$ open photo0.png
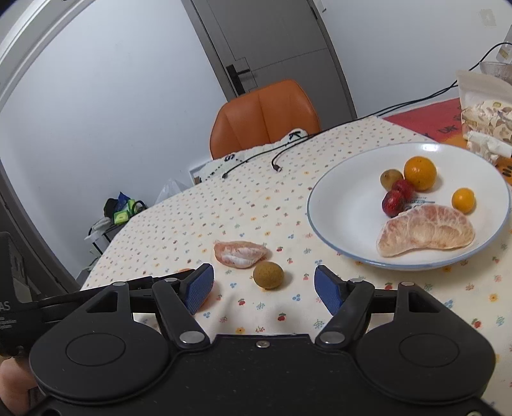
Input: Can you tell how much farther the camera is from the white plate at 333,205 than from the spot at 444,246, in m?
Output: 0.10 m
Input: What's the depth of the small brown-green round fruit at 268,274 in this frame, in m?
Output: 0.20 m
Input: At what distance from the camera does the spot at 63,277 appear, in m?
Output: 1.98 m
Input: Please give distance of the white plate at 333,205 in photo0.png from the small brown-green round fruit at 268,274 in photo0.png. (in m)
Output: 0.10 m
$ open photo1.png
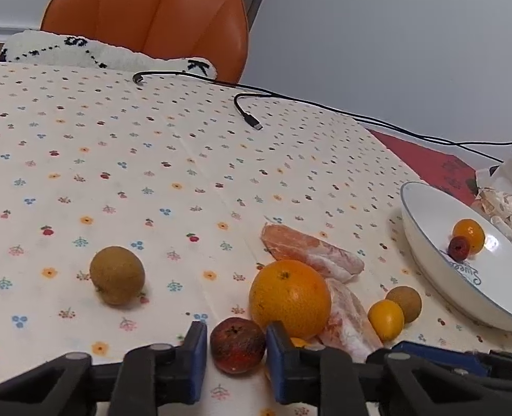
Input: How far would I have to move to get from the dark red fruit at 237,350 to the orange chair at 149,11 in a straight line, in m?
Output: 0.88 m
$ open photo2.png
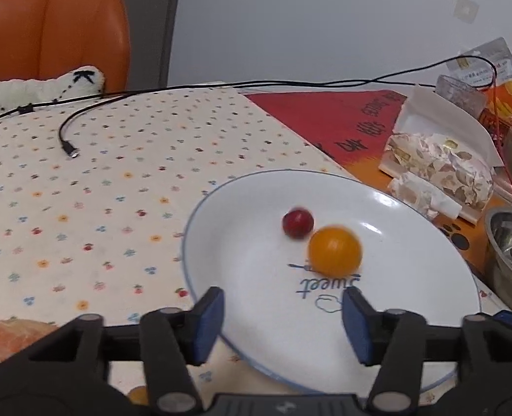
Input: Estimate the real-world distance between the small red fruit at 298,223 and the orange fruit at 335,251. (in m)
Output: 0.04 m
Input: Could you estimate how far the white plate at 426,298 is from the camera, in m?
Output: 0.24 m
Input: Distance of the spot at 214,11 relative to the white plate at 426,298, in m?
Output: 1.41 m
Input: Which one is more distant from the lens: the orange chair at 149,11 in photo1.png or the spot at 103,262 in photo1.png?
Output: The orange chair at 149,11 in photo1.png
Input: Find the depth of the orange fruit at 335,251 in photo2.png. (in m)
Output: 0.24 m
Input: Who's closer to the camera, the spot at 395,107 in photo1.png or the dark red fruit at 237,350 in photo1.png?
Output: The dark red fruit at 237,350 in photo1.png
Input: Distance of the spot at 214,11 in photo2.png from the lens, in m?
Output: 1.33 m
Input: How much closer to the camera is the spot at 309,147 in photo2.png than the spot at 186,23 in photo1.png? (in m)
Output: 0.39 m
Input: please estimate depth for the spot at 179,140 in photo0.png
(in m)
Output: 1.68 m
